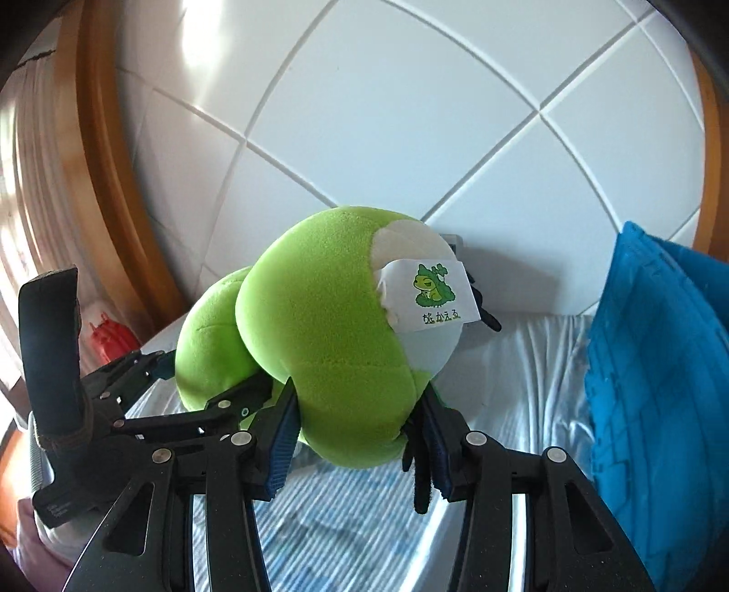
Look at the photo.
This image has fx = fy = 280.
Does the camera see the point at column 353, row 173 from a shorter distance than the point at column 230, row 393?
No

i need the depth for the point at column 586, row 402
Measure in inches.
About 12.9 in

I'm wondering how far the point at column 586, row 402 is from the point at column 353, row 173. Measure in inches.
About 22.9 in

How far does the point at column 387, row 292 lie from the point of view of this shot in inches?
About 3.5 in

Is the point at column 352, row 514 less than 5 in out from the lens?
No

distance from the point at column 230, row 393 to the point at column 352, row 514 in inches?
About 11.2 in

